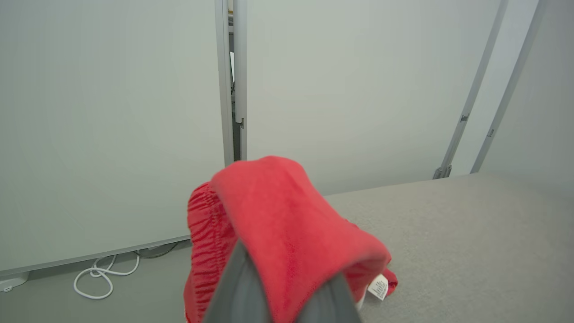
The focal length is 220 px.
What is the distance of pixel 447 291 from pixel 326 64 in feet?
2.074

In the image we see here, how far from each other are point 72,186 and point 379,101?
39.90 inches

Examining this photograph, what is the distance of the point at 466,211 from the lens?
1.759ft

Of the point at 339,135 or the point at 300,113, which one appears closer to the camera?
the point at 300,113

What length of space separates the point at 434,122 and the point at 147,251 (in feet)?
4.302

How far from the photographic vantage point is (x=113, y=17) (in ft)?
1.513

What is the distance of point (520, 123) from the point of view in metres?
0.866

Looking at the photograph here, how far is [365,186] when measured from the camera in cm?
103.1

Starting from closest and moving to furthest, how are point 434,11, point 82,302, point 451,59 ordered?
point 82,302 < point 434,11 < point 451,59

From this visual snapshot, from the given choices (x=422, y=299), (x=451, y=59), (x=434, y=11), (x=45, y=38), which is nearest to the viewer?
(x=422, y=299)

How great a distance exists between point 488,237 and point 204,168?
74.8cm

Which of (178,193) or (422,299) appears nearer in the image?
(422,299)

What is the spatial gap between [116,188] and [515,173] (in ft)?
4.972

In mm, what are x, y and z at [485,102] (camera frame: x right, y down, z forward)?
(902, -268, 971)

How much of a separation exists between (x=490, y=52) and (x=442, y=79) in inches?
10.72

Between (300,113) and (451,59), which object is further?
(451,59)

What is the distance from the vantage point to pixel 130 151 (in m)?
0.597

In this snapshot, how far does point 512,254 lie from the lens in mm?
414

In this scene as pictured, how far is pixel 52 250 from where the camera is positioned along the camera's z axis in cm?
62.8

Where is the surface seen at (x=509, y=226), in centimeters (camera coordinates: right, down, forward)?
(52.0, 15.2, 49.2)

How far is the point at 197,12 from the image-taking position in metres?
0.518

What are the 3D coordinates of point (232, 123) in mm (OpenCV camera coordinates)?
(-168, -117, 674)

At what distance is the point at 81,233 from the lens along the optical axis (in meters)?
0.640
